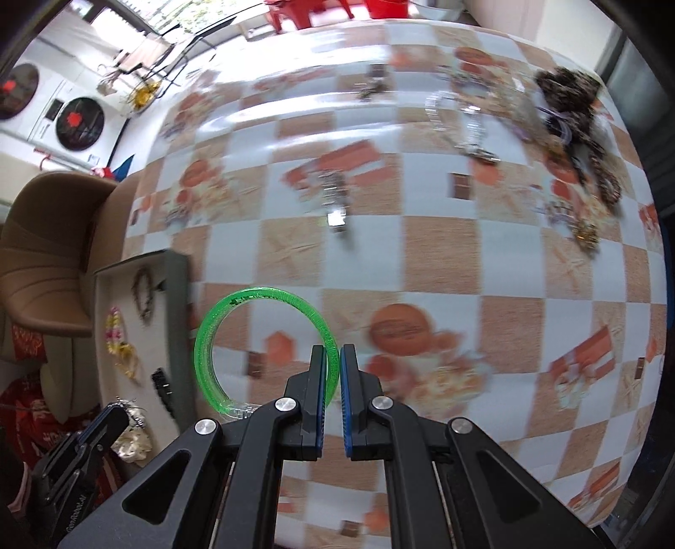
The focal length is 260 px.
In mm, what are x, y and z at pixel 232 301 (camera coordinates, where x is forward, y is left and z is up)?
(126, 50, -7)

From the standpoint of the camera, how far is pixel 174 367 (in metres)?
0.22

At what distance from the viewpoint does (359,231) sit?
0.708 feet

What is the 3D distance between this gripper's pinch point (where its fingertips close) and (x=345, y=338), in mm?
82

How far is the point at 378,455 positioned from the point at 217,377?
22.4 cm

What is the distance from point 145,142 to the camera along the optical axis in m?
1.24

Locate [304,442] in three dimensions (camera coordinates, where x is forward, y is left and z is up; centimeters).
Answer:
(6.4, 0.7, -4.3)

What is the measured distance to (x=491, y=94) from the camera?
18.6 cm

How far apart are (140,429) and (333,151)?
1.382 feet

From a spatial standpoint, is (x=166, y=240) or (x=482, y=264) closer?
(x=482, y=264)

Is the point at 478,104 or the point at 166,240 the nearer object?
the point at 478,104

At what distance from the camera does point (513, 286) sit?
177 mm

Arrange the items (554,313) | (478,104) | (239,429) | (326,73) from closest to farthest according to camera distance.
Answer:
(239,429)
(554,313)
(478,104)
(326,73)

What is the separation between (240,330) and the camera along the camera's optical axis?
0.24 metres

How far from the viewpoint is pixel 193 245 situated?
264mm

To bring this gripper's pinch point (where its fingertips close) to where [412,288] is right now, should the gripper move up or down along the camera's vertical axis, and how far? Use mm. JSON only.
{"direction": "up", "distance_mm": 37}

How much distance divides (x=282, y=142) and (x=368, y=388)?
25.9 centimetres

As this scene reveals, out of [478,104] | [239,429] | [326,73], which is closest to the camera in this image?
[239,429]

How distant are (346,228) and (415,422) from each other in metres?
0.18

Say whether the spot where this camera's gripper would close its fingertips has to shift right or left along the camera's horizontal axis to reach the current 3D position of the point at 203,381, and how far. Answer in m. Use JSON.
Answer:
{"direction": "left", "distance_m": 0.071}

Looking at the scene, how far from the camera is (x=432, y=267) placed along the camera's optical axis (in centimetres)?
19.7

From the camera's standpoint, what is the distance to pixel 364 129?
0.22m

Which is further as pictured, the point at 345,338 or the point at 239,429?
the point at 345,338

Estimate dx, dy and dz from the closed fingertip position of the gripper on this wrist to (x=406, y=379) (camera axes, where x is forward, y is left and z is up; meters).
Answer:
(0.065, -0.060, -0.036)

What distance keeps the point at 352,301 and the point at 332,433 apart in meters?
0.12

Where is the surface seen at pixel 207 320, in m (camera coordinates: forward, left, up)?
(0.126, 0.065, -0.017)
